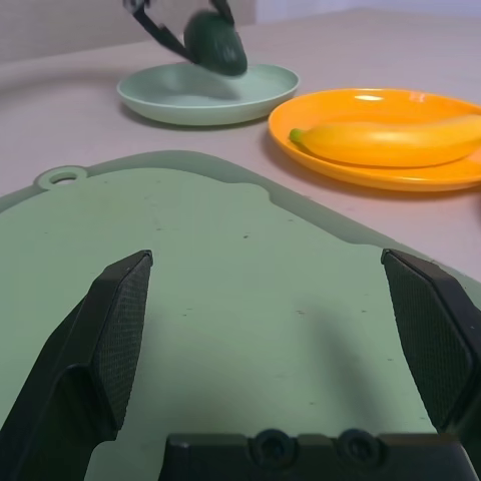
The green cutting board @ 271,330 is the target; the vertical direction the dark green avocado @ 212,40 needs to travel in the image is down.
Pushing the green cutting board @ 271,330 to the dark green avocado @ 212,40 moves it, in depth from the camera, farther
